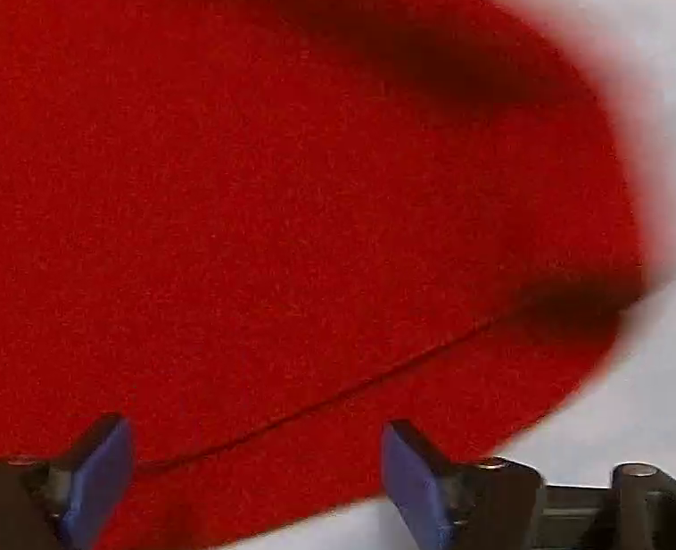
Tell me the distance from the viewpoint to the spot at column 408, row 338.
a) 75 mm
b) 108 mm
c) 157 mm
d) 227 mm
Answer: d
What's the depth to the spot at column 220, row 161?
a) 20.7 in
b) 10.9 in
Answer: b
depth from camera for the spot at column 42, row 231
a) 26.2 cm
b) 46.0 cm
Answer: a
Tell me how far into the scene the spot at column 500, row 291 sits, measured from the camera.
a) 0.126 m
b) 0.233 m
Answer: b
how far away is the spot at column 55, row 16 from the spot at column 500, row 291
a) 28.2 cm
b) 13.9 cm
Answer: a
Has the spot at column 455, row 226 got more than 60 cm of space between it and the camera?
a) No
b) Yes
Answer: a
